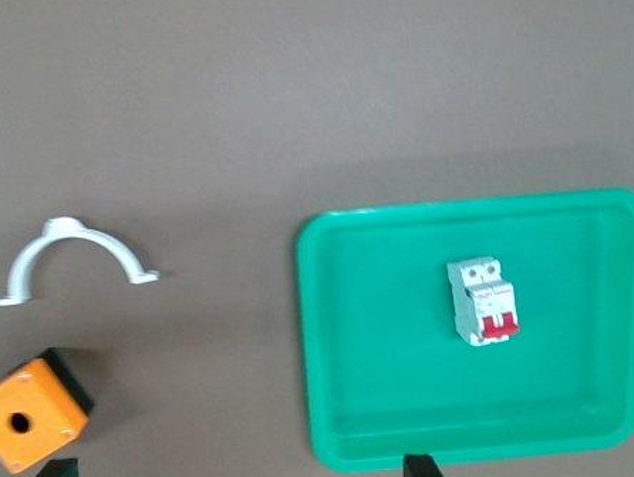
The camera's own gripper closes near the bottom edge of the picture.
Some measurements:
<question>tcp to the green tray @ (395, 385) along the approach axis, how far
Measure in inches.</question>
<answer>It's 15.3 inches.</answer>
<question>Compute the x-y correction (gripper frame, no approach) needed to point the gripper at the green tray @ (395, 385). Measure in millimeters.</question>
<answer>Move 136 millimeters right and 109 millimeters down.</answer>
